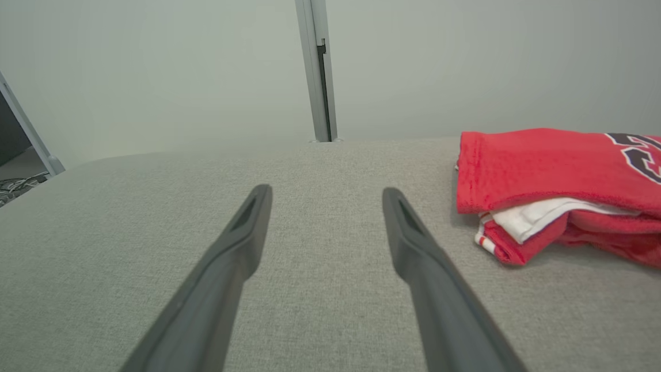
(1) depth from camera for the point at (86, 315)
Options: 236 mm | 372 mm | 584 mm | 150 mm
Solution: 236 mm
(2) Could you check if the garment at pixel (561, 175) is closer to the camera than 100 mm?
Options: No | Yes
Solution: No
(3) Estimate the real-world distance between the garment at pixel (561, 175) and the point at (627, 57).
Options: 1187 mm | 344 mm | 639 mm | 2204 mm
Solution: 639 mm
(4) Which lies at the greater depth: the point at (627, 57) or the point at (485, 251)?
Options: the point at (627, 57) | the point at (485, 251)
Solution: the point at (627, 57)
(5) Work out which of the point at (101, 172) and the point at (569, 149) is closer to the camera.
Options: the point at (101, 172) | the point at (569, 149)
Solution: the point at (569, 149)
